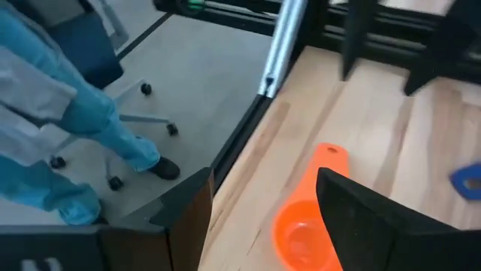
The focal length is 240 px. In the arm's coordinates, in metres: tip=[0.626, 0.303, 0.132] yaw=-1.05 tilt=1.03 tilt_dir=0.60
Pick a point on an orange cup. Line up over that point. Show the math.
Orange cup: pixel (305, 225)
Where the gripper would land: (272, 235)
Error right in the picture ≈ 0.027 m
Error up in the picture ≈ 0.012 m
Picture right, in the arm's axes = (cos(yaw), sin(yaw)) = (cos(-1.05), sin(-1.05)) = (0.498, -0.867)
Picture up, in the arm's axes = (-sin(yaw), cos(yaw)) = (0.867, 0.498)
Move = error right * picture right + error up * picture up = 0.027 * (0.498, -0.867) + 0.012 * (0.867, 0.498) = (0.024, -0.017) m
New position = tip + move = (0.626, 0.303) + (0.024, -0.017) = (0.650, 0.286) m
Length of the move = sqrt(0.024^2 + (-0.017)^2) = 0.029 m
Lined up before the move (within 0.02 m)? 0.029 >= 0.02, so no
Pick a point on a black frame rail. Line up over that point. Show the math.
Black frame rail: pixel (248, 120)
Where the gripper would land: (272, 235)
Error right in the picture ≈ -0.020 m
Error up in the picture ≈ 0.136 m
Picture right, in the arm's axes = (cos(yaw), sin(yaw)) = (cos(-1.05), sin(-1.05)) = (0.498, -0.867)
Picture up, in the arm's axes = (-sin(yaw), cos(yaw)) = (0.867, 0.498)
Move = error right * picture right + error up * picture up = -0.020 * (0.498, -0.867) + 0.136 * (0.867, 0.498) = (0.108, 0.085) m
New position = tip + move = (0.626, 0.303) + (0.108, 0.085) = (0.734, 0.388) m
Length of the move = sqrt(0.108^2 + 0.085^2) = 0.137 m
Lined up before the move (within 0.02 m)? 0.137 >= 0.02, so no
